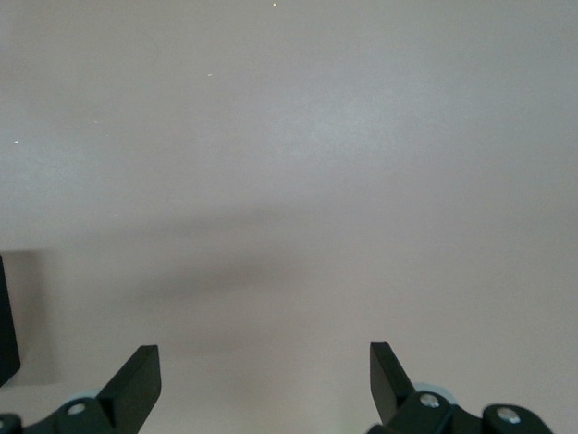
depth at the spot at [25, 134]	58.9 centimeters
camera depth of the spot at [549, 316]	63.1 centimeters
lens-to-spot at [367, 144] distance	59.1 centimeters
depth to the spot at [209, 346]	64.0 centimeters
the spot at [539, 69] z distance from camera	57.2 centimeters
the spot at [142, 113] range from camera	58.4 centimeters
